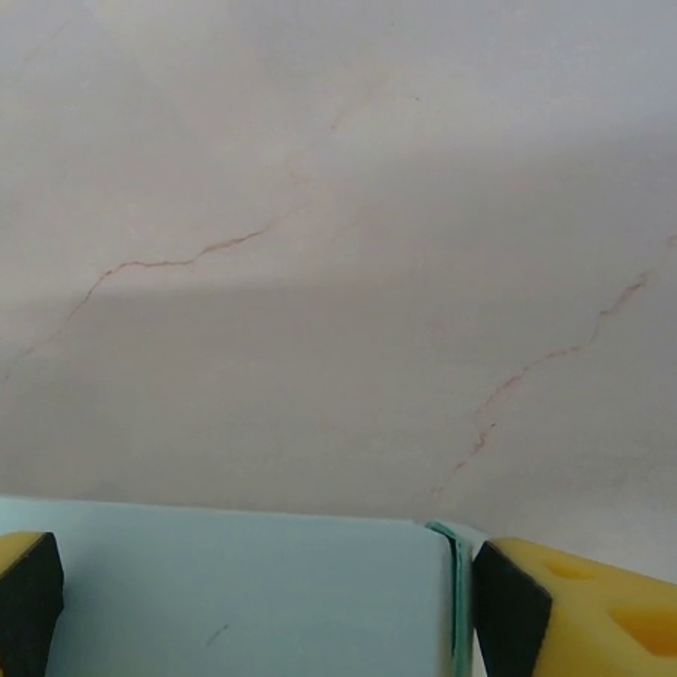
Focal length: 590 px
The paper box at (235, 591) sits 0.7 cm from the gripper's fingertips.
